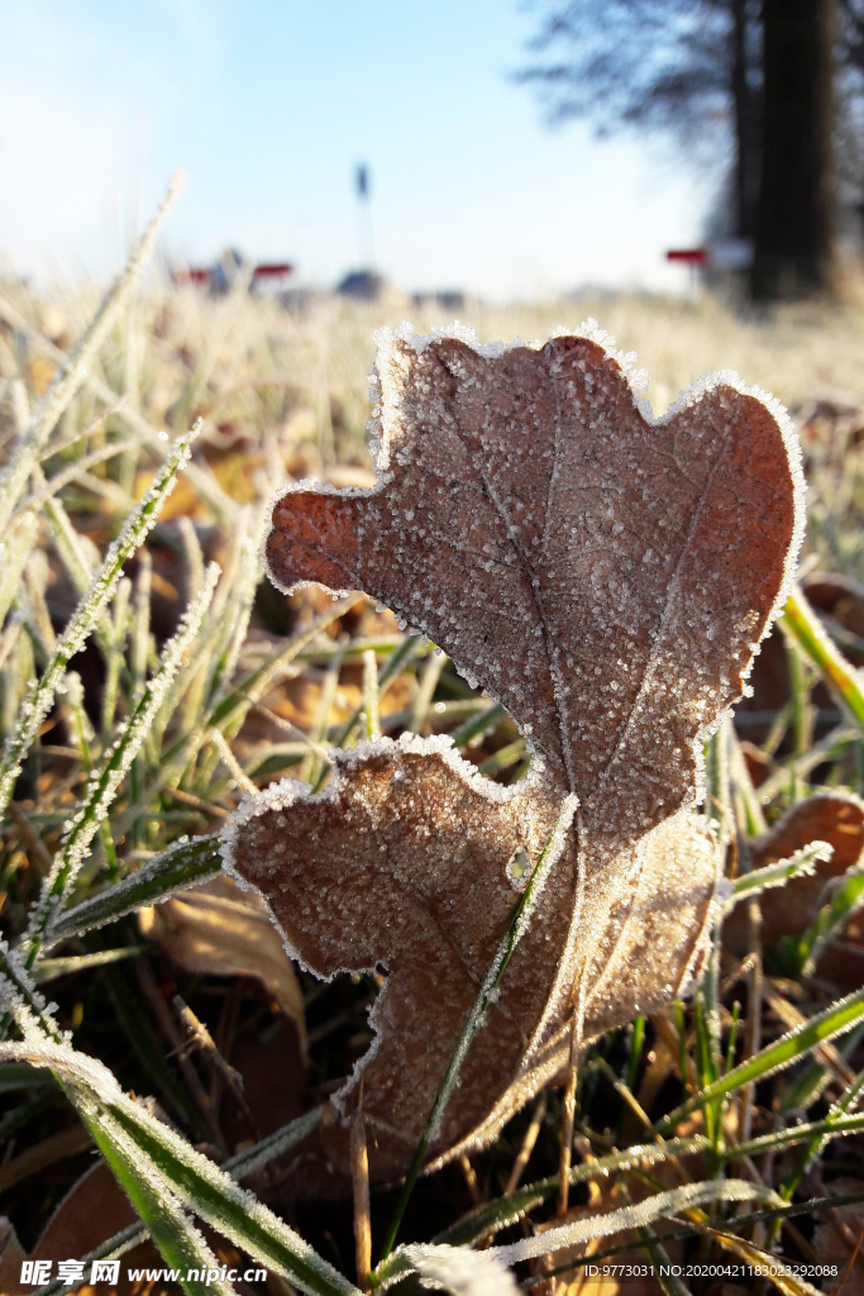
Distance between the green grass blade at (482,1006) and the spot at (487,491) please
5.2cm

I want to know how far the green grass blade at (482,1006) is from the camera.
10.7cm

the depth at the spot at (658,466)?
10.7cm

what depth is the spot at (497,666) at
10.8cm

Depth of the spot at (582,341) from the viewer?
10.3cm

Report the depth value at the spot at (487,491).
10.6cm

